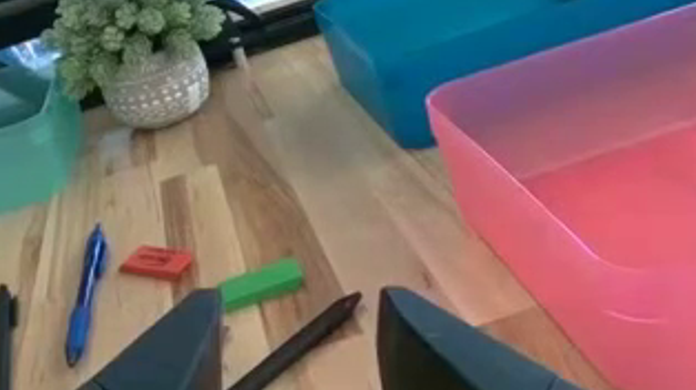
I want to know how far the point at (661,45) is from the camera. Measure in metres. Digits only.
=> 0.419
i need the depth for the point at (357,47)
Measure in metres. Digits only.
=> 0.489
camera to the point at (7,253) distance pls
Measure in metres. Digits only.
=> 0.470
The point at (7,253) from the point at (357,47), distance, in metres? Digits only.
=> 0.279
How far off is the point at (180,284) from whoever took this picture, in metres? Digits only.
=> 0.400
